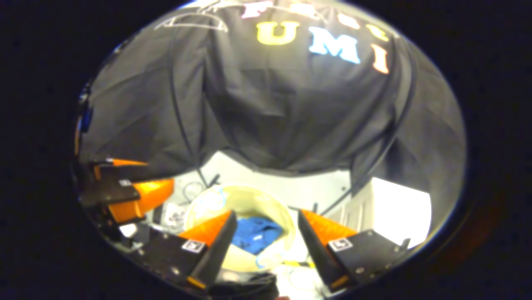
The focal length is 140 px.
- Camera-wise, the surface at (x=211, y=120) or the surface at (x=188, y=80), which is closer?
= surface at (x=188, y=80)
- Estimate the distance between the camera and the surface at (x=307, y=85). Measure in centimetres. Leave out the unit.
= 69.7
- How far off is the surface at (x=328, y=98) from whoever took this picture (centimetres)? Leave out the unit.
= 72.4
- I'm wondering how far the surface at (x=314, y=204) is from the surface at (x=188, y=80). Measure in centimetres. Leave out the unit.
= 150.0
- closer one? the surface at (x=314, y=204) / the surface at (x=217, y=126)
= surface at (x=314, y=204)
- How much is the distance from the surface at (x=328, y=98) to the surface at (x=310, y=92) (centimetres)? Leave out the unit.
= 12.9
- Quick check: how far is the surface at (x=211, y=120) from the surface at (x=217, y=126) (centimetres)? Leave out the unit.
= 8.7
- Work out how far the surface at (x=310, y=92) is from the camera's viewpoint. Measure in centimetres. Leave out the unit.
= 71.9
